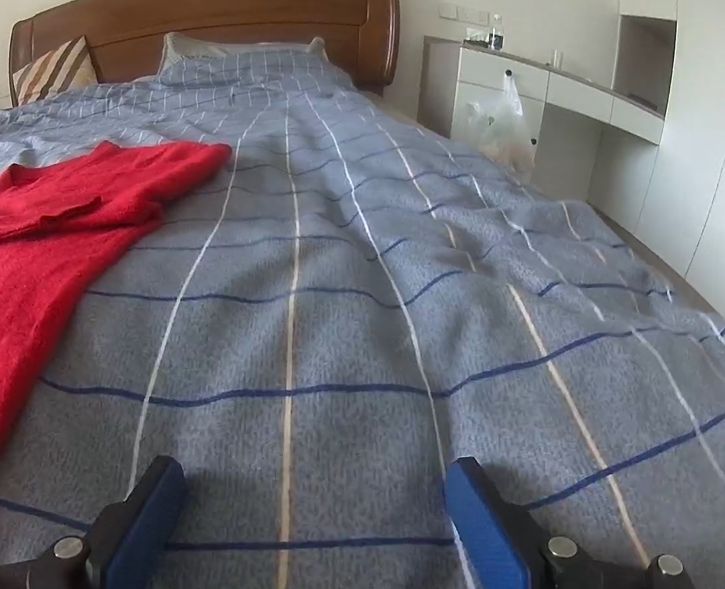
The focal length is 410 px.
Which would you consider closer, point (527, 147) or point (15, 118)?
point (15, 118)

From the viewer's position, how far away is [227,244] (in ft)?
0.67

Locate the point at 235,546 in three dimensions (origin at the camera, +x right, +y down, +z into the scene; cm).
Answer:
(-2.9, 5.9, 8.0)

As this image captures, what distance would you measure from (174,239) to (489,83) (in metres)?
1.55

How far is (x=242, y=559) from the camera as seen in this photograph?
78mm

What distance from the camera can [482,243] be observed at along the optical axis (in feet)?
0.75

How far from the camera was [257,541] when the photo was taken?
8.2 cm

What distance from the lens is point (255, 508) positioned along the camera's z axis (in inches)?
3.52

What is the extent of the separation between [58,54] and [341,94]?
141.0 cm

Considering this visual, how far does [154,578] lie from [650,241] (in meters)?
2.29

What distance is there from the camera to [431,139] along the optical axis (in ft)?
1.26

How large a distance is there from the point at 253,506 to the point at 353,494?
26 millimetres

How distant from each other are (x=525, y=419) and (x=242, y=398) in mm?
88

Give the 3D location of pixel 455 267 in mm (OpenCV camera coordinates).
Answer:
(42, -13, 186)

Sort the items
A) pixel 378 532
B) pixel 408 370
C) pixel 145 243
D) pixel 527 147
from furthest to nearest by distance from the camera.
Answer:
pixel 527 147, pixel 145 243, pixel 408 370, pixel 378 532

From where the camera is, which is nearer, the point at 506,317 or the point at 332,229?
the point at 506,317

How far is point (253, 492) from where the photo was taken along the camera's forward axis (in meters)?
0.09

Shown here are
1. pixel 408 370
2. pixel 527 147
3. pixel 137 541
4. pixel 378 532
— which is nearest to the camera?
pixel 137 541

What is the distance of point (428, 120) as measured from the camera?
68.29 inches

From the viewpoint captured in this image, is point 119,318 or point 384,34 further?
point 384,34

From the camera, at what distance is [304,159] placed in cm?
34.7

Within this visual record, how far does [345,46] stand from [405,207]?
1.62 meters

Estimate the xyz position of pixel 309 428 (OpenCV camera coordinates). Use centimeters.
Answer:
(-1.5, 3.9, 11.4)
